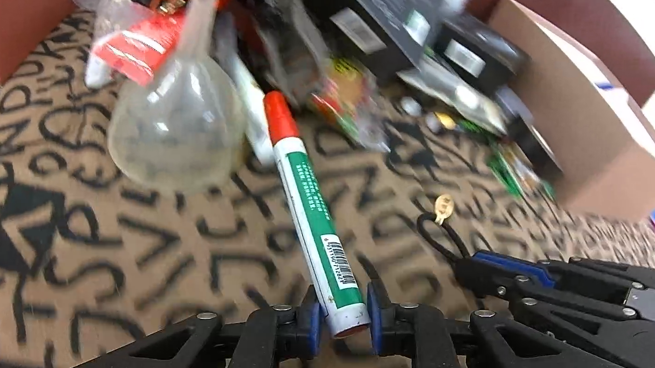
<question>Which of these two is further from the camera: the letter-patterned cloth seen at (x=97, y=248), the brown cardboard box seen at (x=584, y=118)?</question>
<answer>the brown cardboard box</answer>
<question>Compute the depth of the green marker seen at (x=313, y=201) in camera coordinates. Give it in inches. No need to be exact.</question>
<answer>6 inches</answer>
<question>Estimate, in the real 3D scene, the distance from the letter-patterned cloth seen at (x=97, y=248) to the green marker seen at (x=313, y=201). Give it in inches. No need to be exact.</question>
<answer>4 inches</answer>
